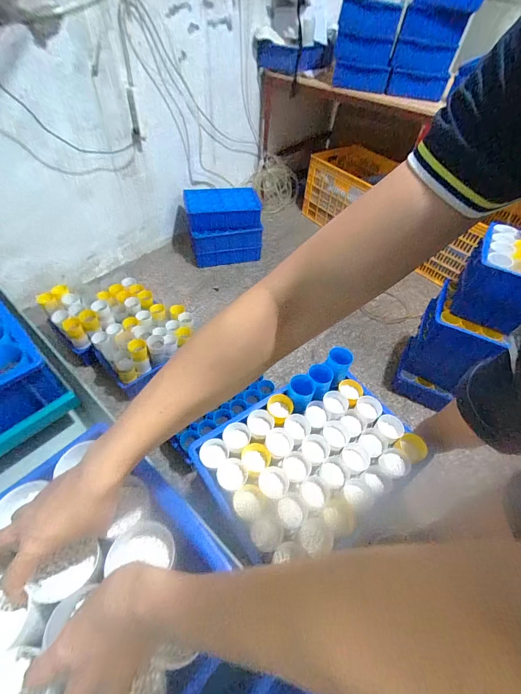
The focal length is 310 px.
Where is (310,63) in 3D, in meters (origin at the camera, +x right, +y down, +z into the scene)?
(0.258, -1.476, 1.598)

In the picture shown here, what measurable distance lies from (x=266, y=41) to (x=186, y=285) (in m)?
1.243

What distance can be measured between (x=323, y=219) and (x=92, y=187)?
1.382 metres

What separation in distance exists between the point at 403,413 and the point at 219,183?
5.412 feet

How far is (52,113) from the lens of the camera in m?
1.061

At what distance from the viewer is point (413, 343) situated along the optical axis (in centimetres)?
116.7

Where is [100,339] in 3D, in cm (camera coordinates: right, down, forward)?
(-61.0, -2.8, 117.7)

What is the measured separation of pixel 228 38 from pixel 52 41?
0.740 metres

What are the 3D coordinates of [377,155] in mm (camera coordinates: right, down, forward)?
(794, -1303, 2093)

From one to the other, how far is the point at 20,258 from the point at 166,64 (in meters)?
0.990

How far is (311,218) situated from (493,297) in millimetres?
1432

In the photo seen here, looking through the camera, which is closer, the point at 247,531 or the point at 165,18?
the point at 247,531

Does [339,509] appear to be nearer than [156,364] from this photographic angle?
Yes

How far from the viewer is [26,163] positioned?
1.139 metres

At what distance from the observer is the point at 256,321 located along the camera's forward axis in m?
0.257

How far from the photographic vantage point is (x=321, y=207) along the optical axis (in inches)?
79.16

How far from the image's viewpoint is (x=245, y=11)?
1366 millimetres

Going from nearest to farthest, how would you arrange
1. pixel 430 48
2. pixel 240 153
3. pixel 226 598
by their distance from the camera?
pixel 226 598 → pixel 430 48 → pixel 240 153

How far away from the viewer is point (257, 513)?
0.617 meters

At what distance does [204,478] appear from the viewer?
649mm

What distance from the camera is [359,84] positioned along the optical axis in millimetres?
1446

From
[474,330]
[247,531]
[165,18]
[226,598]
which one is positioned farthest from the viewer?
[165,18]

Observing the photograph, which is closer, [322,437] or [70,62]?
[322,437]
